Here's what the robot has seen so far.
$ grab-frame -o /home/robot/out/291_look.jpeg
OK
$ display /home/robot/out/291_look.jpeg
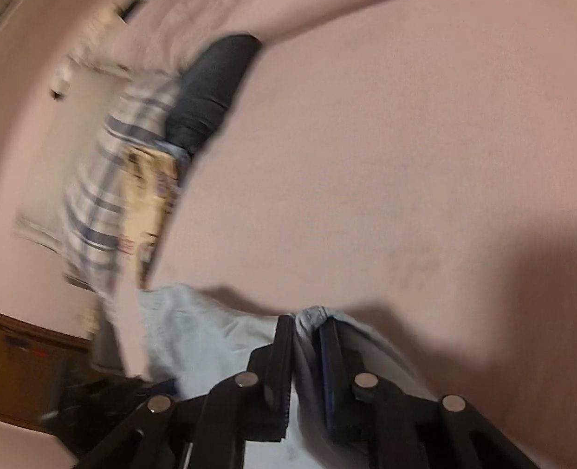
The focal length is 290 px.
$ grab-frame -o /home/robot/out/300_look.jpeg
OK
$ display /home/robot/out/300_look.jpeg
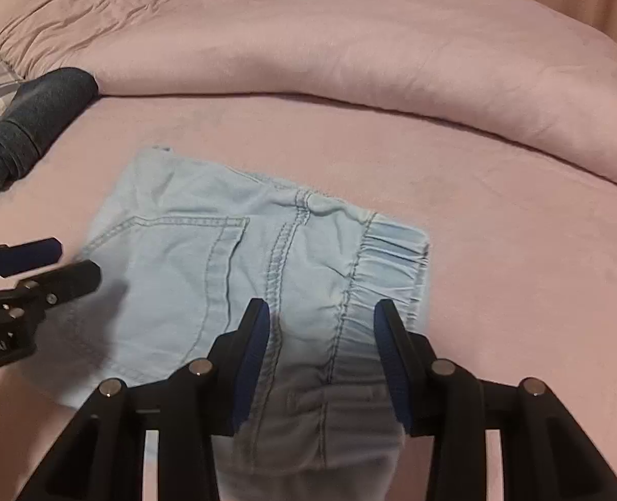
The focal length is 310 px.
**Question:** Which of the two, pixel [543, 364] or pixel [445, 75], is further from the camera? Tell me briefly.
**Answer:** Between pixel [543, 364] and pixel [445, 75], the object deeper in the scene is pixel [445, 75].

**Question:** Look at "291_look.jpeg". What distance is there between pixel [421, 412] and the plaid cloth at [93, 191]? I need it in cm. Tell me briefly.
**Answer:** Between pixel [421, 412] and the plaid cloth at [93, 191], the distance is 77.1 centimetres.

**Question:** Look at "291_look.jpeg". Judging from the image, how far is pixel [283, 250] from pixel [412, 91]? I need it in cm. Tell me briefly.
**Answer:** Measured in 3D, the distance from pixel [283, 250] to pixel [412, 91] is 15.4 centimetres.

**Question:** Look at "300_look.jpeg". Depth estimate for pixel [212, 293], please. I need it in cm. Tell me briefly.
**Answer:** Seen from the camera, pixel [212, 293] lies at a depth of 15.6 centimetres.

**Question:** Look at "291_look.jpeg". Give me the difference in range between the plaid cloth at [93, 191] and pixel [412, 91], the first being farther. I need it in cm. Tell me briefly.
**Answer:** How much farther the plaid cloth at [93, 191] is than pixel [412, 91] from the camera: 42.3 centimetres.

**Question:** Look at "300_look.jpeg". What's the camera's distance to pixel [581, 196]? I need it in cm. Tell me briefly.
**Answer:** Looking through the camera, pixel [581, 196] is about 22.2 centimetres away.

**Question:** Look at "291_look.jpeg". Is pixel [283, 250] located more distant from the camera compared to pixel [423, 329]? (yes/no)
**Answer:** Yes.

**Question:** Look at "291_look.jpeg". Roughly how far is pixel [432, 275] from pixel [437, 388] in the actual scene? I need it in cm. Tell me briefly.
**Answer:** Taking depth into account, pixel [432, 275] and pixel [437, 388] are 5.7 centimetres apart.

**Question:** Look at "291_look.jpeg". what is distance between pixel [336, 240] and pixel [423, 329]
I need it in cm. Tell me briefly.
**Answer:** A straight line from pixel [336, 240] to pixel [423, 329] would be 8.2 centimetres long.

